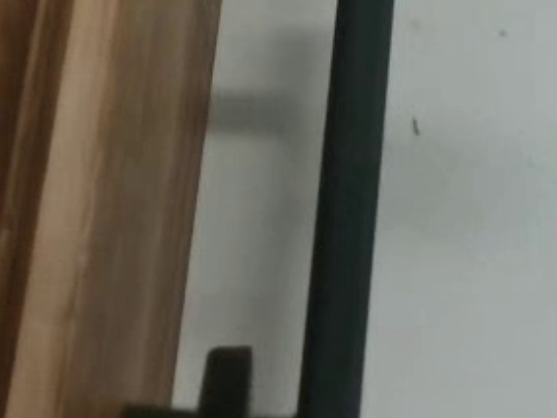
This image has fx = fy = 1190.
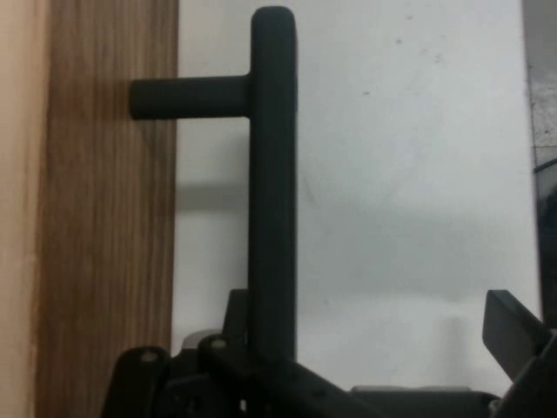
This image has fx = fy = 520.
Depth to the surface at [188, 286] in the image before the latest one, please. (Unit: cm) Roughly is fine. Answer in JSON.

{"value_cm": 36}

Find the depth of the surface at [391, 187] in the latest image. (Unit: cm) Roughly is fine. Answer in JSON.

{"value_cm": 24}

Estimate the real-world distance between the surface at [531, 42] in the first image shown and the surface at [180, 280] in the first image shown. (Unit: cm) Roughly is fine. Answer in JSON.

{"value_cm": 13}

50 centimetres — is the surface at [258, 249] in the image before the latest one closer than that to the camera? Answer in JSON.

{"value": true}

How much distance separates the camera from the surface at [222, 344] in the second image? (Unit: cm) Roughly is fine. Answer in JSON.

{"value_cm": 13}

